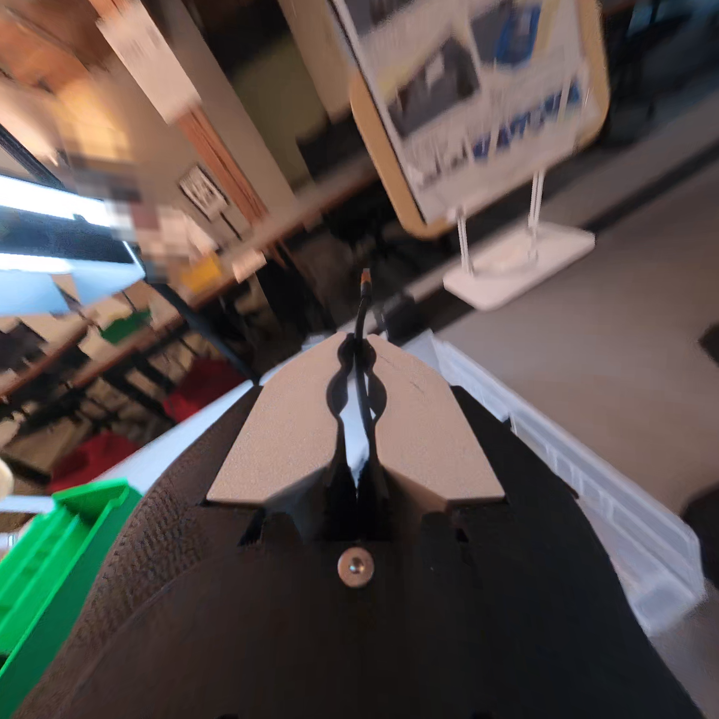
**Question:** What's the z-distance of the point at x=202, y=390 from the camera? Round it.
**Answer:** I'd estimate 185 cm.

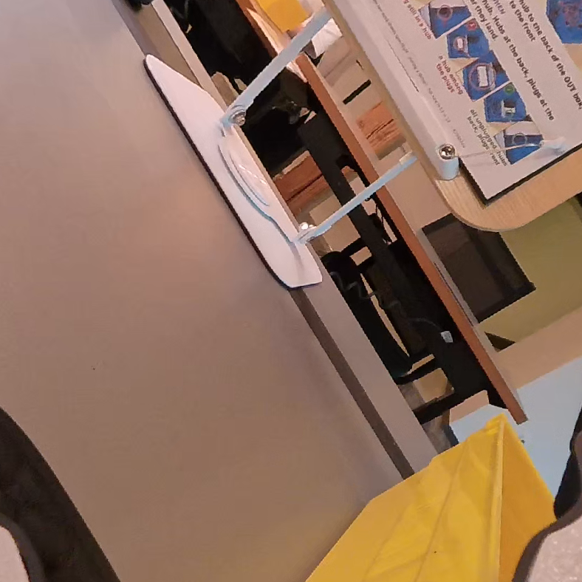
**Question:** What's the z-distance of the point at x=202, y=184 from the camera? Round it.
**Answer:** I'd estimate 47 cm.

